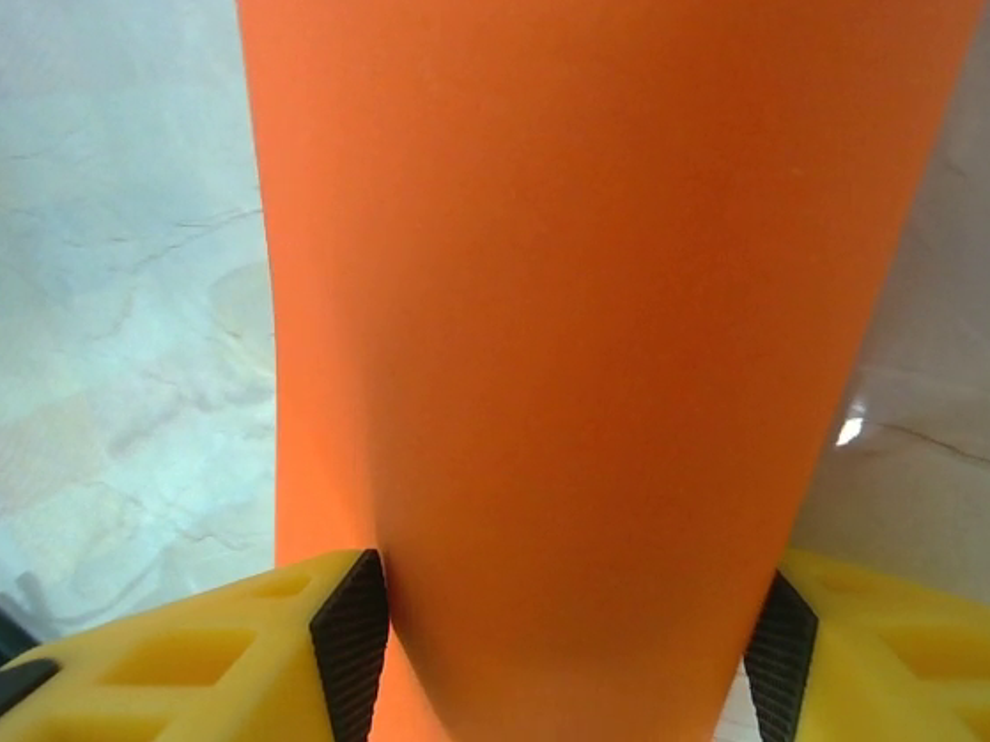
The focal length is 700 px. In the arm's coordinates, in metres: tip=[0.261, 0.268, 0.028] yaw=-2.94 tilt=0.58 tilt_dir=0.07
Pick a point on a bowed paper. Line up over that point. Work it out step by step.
Bowed paper: at (594, 248)
Spot straight below the gripper: (560, 583)
Error right in the picture ~ 0.002 m
Error up in the picture ~ 0.045 m
Picture right, in the arm's axes = (cos(yaw), sin(yaw)) = (cos(-2.94), sin(-2.94)) = (-0.980, -0.200)
Picture up, in the arm's axes = (-sin(yaw), cos(yaw)) = (0.200, -0.980)
Move = error right * picture right + error up * picture up = 0.002 * (-0.980, -0.200) + 0.045 * (0.200, -0.980) = (0.007, -0.044) m
Target = tip + move = (0.261, 0.268) + (0.007, -0.044) = (0.268, 0.224) m
Length of the move = sqrt(0.007**2 + (-0.044)**2) = 0.045 m
Already lined up (within 0.02 m)? 0.045 >= 0.02, so no
